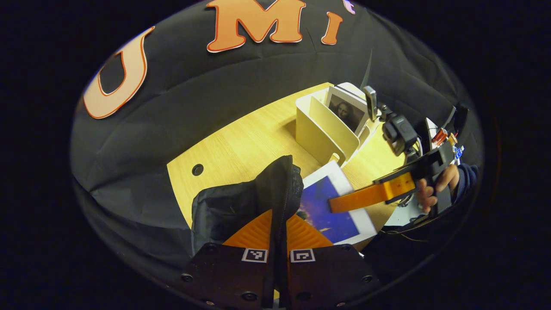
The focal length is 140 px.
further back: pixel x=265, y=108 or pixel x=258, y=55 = Pixel x=265, y=108.
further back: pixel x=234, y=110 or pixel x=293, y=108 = Pixel x=293, y=108.
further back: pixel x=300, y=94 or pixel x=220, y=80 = Pixel x=300, y=94.
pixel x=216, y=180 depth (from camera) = 466 millimetres.
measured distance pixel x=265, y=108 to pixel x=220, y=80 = 309 millimetres.
